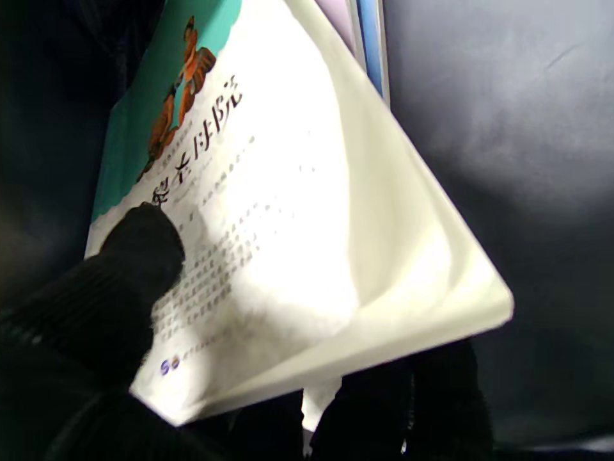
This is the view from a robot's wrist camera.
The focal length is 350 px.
[request] Checking: how far is point (571, 212) from my camera right now?
[reply] It's roughly 0.125 meters from the lens.
[request] Checking: how far is point (554, 242) from my camera right now?
[reply] It's roughly 0.127 meters from the lens.
[request] Checking: how far is point (510, 94) from my camera right now?
[reply] It's roughly 0.138 meters from the lens.
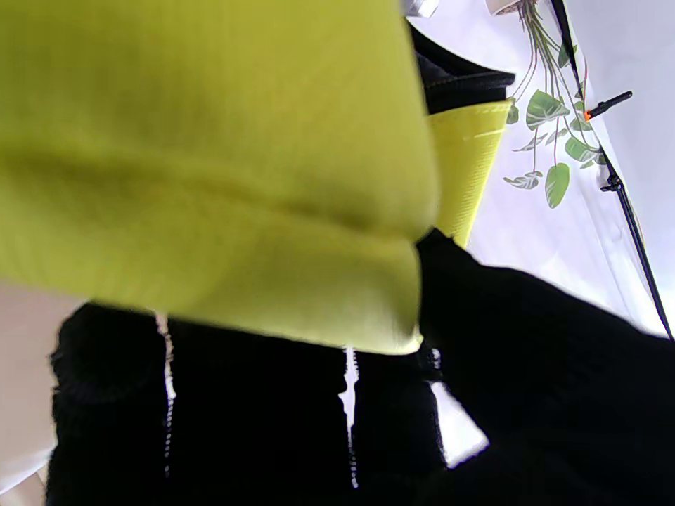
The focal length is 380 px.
[request] Checking: how far is point (572, 185) from my camera right now?
[reply] It's roughly 0.819 meters from the lens.
[request] Checking: how far is point (639, 280) from my camera right now?
[reply] It's roughly 0.881 meters from the lens.
[request] Checking: how far is point (230, 275) from my camera right now?
[reply] It's roughly 0.073 meters from the lens.
